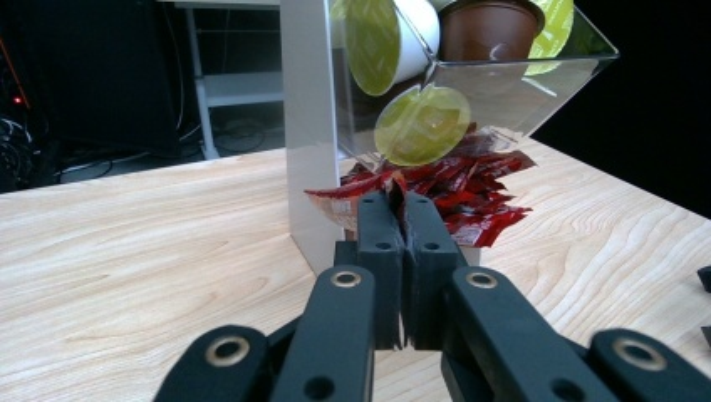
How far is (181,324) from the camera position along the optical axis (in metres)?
0.268

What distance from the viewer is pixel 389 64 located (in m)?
0.170

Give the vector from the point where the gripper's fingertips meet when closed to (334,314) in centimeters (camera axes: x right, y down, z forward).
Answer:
(-1.3, 1.2, -5.1)

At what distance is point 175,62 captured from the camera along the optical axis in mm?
1456

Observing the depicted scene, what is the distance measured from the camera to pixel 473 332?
62 mm

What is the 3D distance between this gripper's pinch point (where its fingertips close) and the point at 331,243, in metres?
0.161

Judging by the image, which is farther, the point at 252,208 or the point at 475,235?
the point at 252,208

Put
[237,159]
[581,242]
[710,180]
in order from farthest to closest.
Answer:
[710,180]
[237,159]
[581,242]

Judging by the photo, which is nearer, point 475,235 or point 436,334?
point 436,334

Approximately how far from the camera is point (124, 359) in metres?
0.241

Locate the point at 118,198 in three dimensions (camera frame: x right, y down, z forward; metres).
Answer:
(-0.257, -0.003, 0.391)

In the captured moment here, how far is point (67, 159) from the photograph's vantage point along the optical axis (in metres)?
1.610

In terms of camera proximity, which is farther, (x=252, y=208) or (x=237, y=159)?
(x=237, y=159)

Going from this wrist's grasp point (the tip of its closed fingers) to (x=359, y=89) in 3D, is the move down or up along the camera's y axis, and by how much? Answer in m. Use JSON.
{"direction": "up", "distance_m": 0.069}

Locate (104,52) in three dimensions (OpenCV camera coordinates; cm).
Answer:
(-93.0, -55.2, 133.7)

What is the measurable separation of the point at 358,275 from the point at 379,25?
0.135 meters

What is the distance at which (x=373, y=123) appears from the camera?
0.655 ft

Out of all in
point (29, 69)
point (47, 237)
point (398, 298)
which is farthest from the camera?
point (29, 69)

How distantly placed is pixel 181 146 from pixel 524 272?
1702mm

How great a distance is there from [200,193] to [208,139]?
1.412m

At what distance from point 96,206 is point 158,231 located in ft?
0.283

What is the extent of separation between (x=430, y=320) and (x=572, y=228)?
1.307 ft

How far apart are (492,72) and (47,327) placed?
1.090 ft

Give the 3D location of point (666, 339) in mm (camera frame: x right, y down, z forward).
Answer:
(249, 111, 290)

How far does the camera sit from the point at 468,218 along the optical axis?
0.791 feet

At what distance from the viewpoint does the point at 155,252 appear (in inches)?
12.93

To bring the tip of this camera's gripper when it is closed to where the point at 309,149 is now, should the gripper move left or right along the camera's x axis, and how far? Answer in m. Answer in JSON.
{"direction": "left", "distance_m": 0.043}
